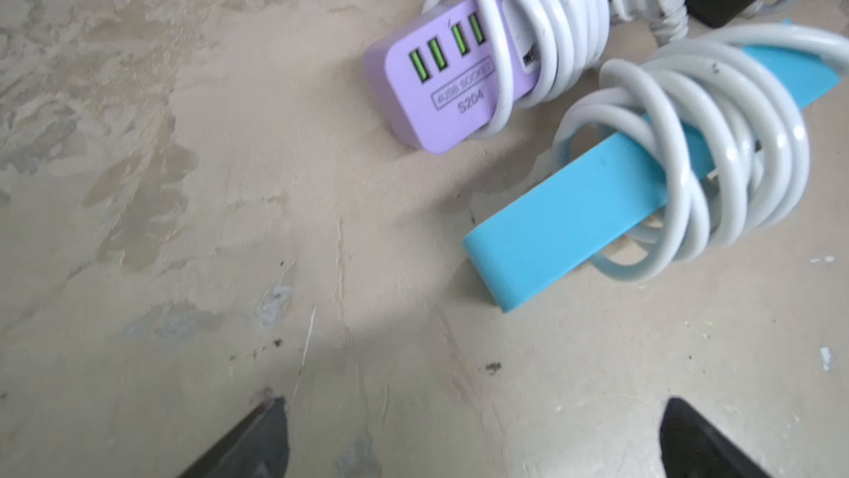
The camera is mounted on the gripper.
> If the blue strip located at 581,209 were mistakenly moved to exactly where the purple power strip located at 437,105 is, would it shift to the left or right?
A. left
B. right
A
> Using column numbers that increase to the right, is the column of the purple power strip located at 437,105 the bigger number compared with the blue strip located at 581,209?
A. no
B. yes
A
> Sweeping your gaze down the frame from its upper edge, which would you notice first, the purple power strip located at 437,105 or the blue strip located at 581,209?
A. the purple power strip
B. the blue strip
A
